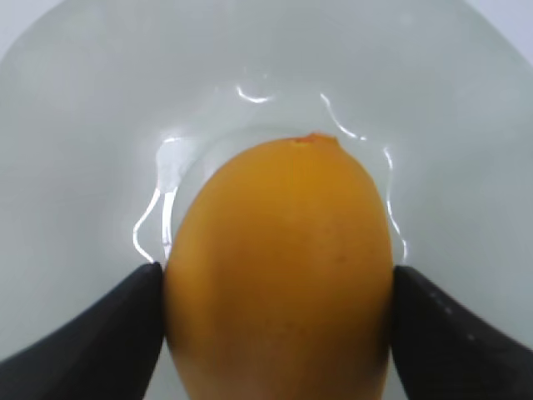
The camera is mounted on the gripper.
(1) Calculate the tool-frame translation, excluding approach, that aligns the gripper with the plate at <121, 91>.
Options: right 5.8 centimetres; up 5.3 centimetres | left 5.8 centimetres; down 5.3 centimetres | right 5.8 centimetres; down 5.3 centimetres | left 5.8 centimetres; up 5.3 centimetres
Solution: left 5.8 centimetres; up 5.3 centimetres
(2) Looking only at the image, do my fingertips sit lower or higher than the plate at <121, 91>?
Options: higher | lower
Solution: lower
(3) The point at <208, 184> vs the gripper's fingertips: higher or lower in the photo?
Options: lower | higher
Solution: higher
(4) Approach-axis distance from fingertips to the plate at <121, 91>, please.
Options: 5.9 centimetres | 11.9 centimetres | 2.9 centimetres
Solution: 5.9 centimetres
